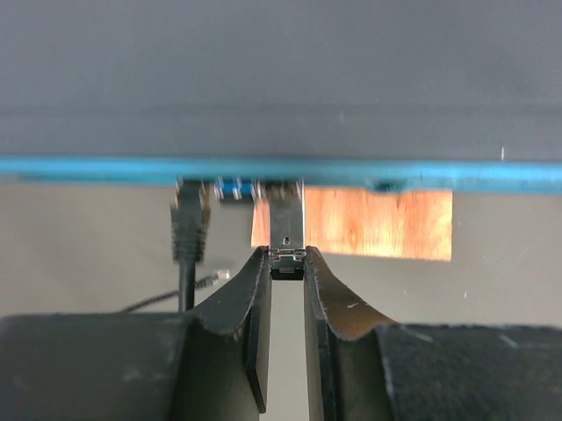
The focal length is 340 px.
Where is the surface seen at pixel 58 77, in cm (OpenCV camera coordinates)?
(-7.6, -4.5, 11.3)

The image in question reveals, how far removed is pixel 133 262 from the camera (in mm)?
409

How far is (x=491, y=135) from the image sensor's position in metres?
0.098

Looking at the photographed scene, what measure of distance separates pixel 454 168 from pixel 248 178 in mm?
62

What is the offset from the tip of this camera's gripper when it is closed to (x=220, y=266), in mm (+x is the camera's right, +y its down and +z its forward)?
(-76, 45, 252)

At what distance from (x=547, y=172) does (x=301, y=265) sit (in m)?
0.082

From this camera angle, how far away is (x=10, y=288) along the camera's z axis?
1.370ft

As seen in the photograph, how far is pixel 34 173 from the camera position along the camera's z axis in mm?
116

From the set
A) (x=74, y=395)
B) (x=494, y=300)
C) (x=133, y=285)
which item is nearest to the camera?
(x=74, y=395)

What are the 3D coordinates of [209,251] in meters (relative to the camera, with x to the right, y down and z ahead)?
(-0.089, 0.047, 0.404)

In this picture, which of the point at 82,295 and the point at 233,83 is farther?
the point at 82,295

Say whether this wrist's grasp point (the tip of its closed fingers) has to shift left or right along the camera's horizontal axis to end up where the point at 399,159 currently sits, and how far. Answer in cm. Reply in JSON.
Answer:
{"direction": "right", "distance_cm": 3.3}

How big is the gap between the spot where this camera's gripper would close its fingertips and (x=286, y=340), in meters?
0.270

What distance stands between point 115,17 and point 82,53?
0.054ft

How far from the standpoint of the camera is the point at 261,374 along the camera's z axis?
0.288 feet

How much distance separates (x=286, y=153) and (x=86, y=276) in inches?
15.85

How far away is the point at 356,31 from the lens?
104mm

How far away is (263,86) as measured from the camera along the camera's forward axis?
10.6 cm

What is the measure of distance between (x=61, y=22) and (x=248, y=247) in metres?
0.308

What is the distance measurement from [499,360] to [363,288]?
37.0 cm

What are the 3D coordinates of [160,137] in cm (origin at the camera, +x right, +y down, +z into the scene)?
(-4.0, -2.4, 10.9)

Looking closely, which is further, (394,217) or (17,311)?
(17,311)

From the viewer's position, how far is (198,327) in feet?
0.129

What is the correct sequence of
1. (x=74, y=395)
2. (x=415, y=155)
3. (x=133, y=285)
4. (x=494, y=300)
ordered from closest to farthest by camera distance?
1. (x=74, y=395)
2. (x=415, y=155)
3. (x=494, y=300)
4. (x=133, y=285)

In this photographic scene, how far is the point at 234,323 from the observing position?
7.1 centimetres

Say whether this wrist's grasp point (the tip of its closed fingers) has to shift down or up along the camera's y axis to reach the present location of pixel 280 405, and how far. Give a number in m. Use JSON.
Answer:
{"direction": "down", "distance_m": 0.198}

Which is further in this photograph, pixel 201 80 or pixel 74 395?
pixel 201 80
